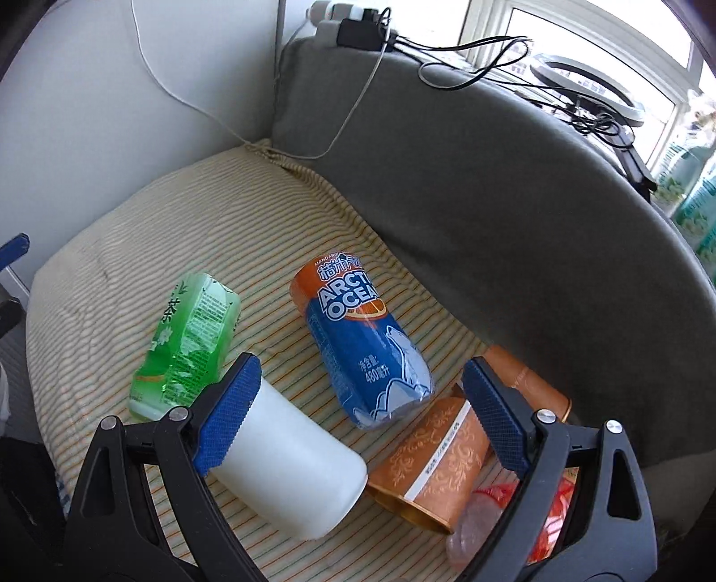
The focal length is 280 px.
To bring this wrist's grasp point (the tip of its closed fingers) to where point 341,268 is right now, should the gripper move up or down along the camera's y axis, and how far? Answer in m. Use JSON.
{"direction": "up", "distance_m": 0.047}

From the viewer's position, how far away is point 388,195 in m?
0.306

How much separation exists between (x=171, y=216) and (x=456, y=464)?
39.6 centimetres

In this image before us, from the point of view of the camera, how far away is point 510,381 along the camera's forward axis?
0.165 meters

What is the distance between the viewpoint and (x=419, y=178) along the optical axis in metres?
0.265

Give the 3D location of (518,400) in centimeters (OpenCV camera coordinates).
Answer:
(5.3, 3.9, 7.5)

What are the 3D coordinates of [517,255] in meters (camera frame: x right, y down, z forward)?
(0.148, -0.026, 0.228)

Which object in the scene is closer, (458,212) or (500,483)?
(500,483)

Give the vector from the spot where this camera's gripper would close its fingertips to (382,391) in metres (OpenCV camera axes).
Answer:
(0.013, 0.027, 0.024)

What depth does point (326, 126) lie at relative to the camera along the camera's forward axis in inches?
12.66

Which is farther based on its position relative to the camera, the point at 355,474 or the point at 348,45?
the point at 348,45

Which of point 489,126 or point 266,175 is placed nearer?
point 489,126

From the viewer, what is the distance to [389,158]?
0.914 ft

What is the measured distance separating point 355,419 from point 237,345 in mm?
122

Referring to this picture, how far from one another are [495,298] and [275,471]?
254 millimetres

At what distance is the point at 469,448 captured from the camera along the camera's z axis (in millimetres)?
136

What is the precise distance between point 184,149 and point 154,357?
0.395m

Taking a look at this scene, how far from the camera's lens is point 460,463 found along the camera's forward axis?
128mm

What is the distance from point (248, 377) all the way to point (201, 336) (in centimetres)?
9.1

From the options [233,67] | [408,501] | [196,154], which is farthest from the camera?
[196,154]

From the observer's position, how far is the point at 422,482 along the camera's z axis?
0.117 m

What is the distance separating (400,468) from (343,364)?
74 millimetres

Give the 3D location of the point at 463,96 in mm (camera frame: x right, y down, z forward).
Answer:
(90, -162, 186)

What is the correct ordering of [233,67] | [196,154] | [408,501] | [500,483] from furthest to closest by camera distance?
[196,154] → [233,67] → [500,483] → [408,501]

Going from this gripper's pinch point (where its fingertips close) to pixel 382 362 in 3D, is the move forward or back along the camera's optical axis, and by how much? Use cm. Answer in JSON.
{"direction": "forward", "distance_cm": 3.1}

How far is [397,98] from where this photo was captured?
231mm

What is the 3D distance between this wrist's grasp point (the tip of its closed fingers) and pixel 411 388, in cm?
4.8
